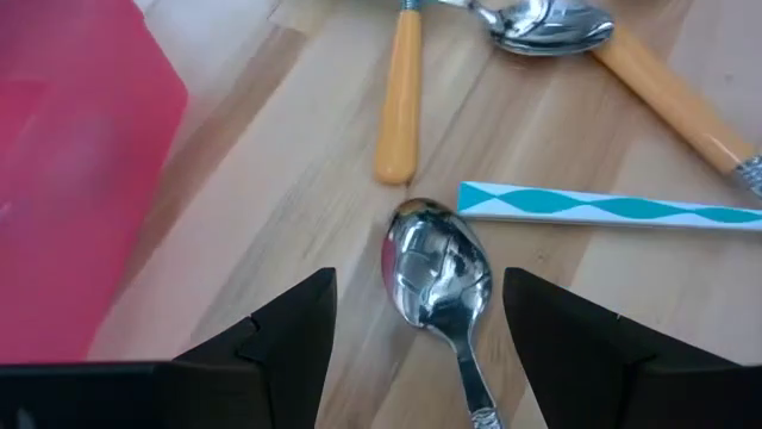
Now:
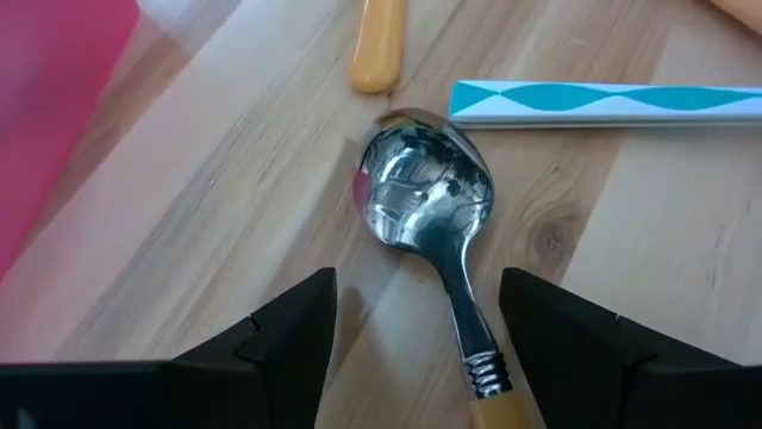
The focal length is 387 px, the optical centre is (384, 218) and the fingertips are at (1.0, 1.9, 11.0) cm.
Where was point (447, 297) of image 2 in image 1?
[456, 364]
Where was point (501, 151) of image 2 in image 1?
[498, 239]
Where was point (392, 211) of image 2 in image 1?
[410, 284]
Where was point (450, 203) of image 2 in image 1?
[458, 284]
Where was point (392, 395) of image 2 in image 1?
out of view
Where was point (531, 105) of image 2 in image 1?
[521, 208]
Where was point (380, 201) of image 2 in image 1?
[401, 271]
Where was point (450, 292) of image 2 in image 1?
[459, 359]
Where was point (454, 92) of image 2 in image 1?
[460, 192]
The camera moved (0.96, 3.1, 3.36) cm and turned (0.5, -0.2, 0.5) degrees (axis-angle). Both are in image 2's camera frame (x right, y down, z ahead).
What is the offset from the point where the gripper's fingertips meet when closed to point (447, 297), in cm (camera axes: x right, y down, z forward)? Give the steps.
Match in image 1: (456, 364)
Lens distortion: small
Corrected for the turn = (456, 364) rotated by (-0.5, 0.2, -0.5) degrees = (459, 367)
Parallax in y = 367 − 297 = 70 px
Pixels from centre = 367 − 218 = 149 px
Depth = (focal length × move down − pixels from centre × move ahead) / parallax = (387 × 3.1 − 149 × 3.36) / 70 = (1199.7 − 500.64) / 70 = 699.06 / 70 = 10.0 cm
Right of the camera = (x − centre x) × depth / focal length = (447 − 384) × 10.0 / 387 = 1.6 cm
Down from the camera = (y − centre y) × depth / focal length = (297 − 218) × 10.0 / 387 = 2.0 cm
Offset = (right, down, depth) − fingertips = (1.6, 2.0, 10.0) − (1.0, 1.9, 11.0) = (0.6, 0.1, -1.0) cm
Would the fingertips close on that exact spot? yes
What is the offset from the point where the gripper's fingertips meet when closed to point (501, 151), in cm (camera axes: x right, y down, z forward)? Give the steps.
Match in image 1: (498, 239)
Lens distortion: small
Corrected for the turn = (498, 239) rotated by (-0.5, 0.2, -0.5) degrees = (500, 241)
Parallax in y = 241 − 151 = 90 px
Pixels from centre = 241 − 218 = 23 px
Depth = (focal length × move down − pixels from centre × move ahead) / parallax = (387 × 3.1 − 23 × 3.36) / 90 = (1199.7 − 77.28) / 90 = 1122.42 / 90 = 12.5 cm
Right of the camera = (x − centre x) × depth / focal length = (501 − 384) × 12.5 / 387 = 3.8 cm
Down from the camera = (y − centre y) × depth / focal length = (151 − 218) × 12.5 / 387 = -2.2 cm
Offset = (right, down, depth) − fingertips = (3.8, -2.2, 12.5) − (1.0, 1.9, 11.0) = (2.8, -4.1, 1.5) cm
Would the fingertips close on that exact spot? no
